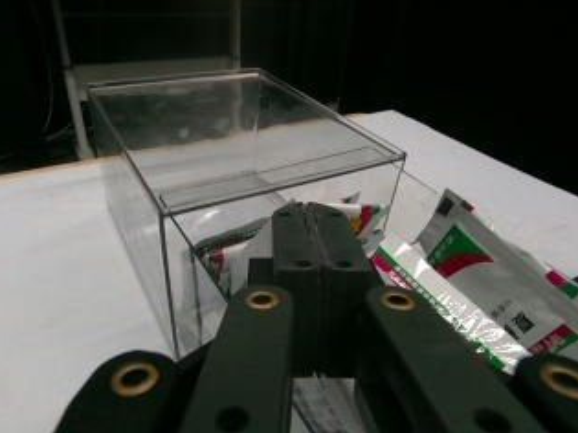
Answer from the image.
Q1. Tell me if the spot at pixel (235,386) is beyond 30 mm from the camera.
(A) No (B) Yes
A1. B

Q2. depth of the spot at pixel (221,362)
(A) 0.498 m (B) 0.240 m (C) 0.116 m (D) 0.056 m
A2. D

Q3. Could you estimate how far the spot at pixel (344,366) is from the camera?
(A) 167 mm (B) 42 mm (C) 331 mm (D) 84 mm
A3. D

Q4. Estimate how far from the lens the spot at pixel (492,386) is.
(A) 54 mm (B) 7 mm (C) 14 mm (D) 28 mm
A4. A

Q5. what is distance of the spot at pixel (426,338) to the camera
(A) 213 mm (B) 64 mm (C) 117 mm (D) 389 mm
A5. B

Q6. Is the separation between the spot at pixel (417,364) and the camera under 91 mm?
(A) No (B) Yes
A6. B

